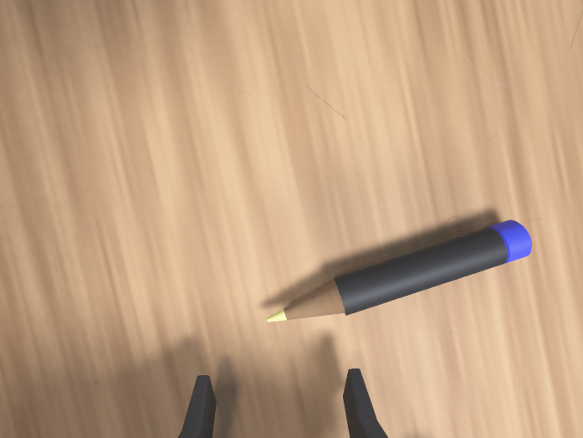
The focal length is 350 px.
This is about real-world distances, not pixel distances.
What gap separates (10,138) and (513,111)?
189 mm

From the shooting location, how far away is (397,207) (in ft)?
0.434

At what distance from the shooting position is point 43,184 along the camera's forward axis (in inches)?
5.12

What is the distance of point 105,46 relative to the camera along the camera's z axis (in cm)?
12.8

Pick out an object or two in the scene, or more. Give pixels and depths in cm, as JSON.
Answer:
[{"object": "marker", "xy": [414, 272], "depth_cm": 11.9}]

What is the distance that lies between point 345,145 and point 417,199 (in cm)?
3.4

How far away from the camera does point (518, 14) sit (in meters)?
0.130

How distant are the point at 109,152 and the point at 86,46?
0.130ft

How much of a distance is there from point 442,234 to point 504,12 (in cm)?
8.6

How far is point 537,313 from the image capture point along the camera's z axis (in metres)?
0.135

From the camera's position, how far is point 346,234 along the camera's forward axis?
132 mm

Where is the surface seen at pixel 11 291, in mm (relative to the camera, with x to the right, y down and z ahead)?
(-106, 28, 131)

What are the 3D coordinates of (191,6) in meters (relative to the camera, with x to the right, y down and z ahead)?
(-0.037, -0.078, 0.128)

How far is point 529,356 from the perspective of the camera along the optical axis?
0.135 m

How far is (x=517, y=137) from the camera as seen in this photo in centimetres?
13.2
